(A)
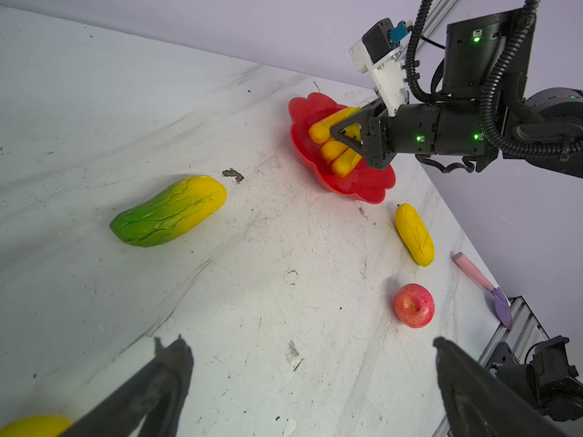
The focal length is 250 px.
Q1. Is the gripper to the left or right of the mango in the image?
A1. right

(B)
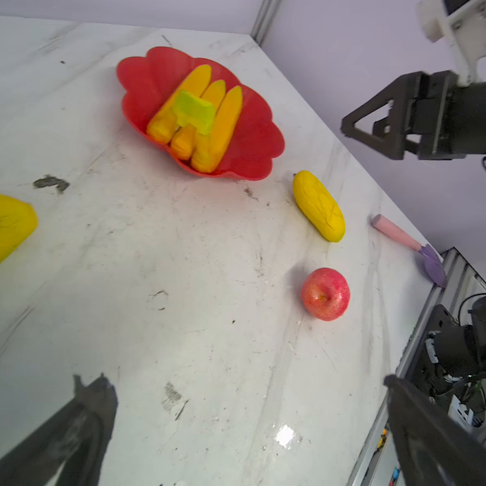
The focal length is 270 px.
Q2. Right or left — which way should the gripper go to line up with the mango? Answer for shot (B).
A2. right

